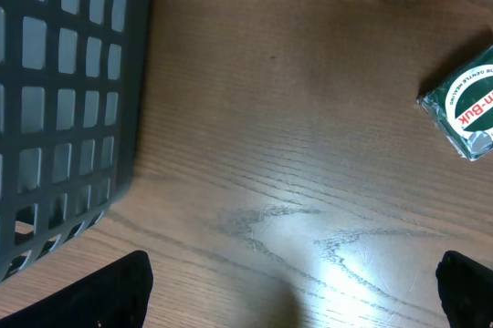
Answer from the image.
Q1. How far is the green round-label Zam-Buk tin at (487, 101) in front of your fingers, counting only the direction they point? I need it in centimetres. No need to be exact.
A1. 14

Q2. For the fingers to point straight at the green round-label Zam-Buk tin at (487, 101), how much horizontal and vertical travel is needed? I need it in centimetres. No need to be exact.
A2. right: 14, up: 2

